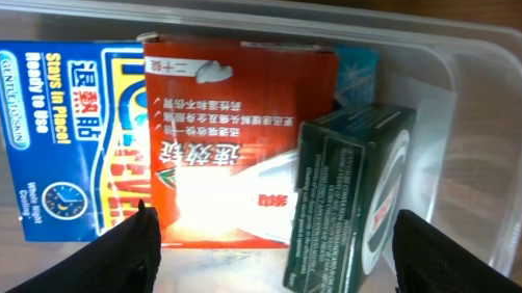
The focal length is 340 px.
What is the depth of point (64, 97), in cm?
15.0
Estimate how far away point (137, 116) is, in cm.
15.3
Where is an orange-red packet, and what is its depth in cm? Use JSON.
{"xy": [234, 94], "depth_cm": 13.1}
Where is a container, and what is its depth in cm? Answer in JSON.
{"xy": [468, 72], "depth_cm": 19.0}
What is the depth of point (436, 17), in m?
0.181
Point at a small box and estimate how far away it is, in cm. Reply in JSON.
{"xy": [355, 141], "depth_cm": 11.4}
